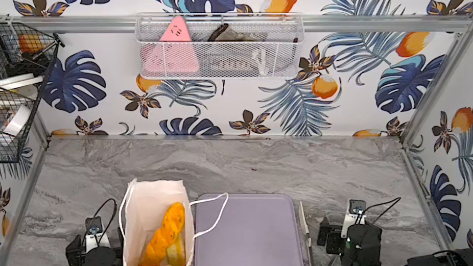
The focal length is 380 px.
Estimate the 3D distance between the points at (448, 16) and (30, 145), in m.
1.226
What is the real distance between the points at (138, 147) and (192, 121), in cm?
19.1
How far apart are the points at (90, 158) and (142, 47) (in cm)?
40.3
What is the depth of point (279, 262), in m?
0.946
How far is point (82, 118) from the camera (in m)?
1.220
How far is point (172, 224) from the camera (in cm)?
85.5
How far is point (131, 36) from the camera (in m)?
0.943
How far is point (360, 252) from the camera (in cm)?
75.0
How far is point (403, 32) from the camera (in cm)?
99.2
